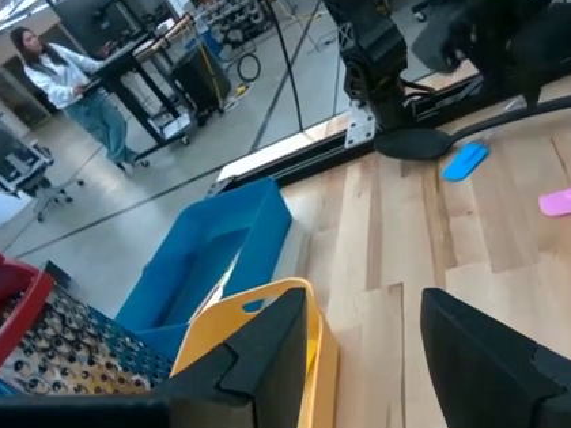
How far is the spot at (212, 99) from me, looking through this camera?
Approx. 456 cm
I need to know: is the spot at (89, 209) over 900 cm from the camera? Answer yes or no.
No
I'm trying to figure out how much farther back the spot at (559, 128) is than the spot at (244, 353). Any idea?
Approx. 41 cm
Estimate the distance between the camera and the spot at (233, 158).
Approx. 341 cm
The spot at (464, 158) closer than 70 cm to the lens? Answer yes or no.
Yes
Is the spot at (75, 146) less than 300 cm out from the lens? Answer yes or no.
No
